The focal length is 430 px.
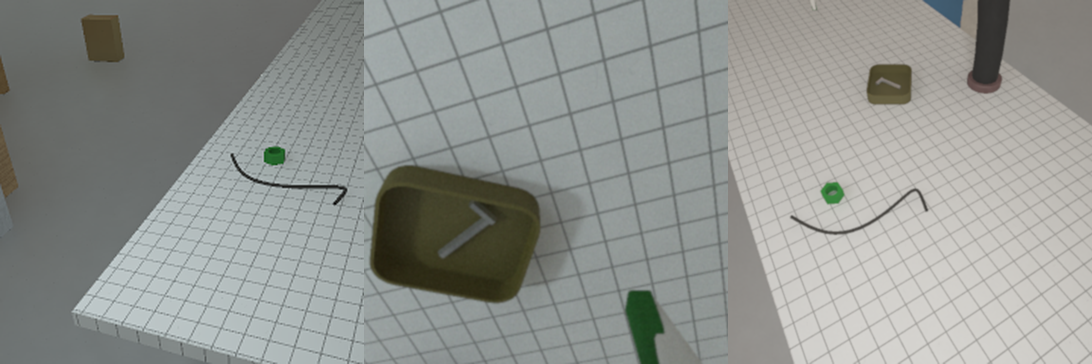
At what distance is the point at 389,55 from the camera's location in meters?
0.30

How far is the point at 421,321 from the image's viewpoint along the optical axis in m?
0.45

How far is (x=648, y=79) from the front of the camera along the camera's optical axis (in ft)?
1.04

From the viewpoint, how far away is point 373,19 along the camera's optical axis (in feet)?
0.93

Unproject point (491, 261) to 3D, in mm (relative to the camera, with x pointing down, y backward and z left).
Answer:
(74, -401, 51)

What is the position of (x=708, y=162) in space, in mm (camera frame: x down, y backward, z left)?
(-16, -358, -130)

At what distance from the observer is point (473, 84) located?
31.3cm

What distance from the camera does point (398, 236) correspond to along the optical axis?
0.38m

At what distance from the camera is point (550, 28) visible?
0.967 ft

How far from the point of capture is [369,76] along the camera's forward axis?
1.001 ft

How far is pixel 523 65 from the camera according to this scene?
0.31m
